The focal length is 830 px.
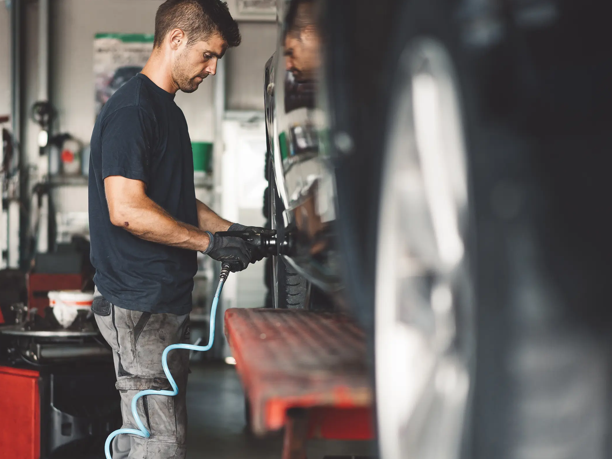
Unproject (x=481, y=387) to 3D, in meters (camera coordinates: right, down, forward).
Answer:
(0.15, 0.14, 0.74)

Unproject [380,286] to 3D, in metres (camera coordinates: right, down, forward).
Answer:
(0.09, 0.07, 1.00)

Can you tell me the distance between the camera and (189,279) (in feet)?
7.58

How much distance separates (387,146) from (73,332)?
8.91 feet

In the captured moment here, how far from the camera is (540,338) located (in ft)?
2.29

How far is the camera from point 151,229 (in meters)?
2.10

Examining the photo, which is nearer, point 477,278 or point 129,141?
point 477,278

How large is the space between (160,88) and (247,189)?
5571 mm

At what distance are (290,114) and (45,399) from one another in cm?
219

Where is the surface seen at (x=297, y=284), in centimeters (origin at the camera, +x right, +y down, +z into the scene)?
(-3, 16, 245)

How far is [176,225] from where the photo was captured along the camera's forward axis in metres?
2.14

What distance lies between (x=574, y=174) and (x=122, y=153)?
1575 millimetres

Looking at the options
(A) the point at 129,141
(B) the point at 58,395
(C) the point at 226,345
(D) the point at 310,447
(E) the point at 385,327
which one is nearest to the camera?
(E) the point at 385,327

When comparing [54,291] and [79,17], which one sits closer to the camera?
[54,291]

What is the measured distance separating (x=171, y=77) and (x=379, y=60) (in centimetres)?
140

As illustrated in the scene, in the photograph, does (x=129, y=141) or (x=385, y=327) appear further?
(x=129, y=141)

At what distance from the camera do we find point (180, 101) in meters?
8.15

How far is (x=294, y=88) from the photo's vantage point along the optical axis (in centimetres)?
164

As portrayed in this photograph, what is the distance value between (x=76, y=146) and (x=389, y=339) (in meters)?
7.43

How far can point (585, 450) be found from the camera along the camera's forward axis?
0.71 m

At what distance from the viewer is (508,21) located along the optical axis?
29.0 inches

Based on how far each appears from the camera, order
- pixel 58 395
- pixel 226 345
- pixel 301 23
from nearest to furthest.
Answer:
pixel 301 23
pixel 58 395
pixel 226 345

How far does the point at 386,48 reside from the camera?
998 mm
